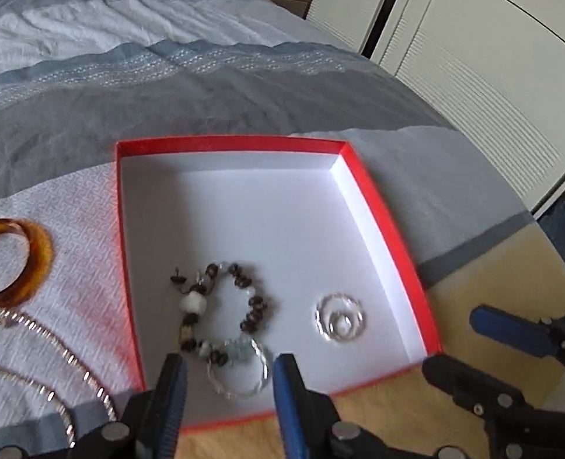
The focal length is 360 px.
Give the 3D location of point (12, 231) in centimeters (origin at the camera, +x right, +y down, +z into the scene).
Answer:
(-20.2, -0.4, 21.5)

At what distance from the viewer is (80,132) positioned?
0.293 meters

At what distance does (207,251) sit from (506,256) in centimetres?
35.4

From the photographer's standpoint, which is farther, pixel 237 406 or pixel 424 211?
pixel 424 211

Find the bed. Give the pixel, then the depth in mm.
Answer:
[13,70], 344 mm

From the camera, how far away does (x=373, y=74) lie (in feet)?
1.928

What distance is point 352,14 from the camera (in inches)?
53.43

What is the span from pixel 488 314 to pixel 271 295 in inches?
5.81

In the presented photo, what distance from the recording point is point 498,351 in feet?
0.940

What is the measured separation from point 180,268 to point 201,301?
3.2 cm

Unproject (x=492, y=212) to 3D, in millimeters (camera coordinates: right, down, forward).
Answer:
(288, -31, 431)

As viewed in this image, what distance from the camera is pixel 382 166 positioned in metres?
0.390

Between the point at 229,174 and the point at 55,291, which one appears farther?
the point at 229,174

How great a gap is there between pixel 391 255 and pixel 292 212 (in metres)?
0.090

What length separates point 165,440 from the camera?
72mm

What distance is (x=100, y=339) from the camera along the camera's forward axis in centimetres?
19.2

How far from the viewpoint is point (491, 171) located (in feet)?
1.709

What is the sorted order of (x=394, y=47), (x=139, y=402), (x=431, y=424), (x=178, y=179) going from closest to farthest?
(x=139, y=402) → (x=431, y=424) → (x=178, y=179) → (x=394, y=47)
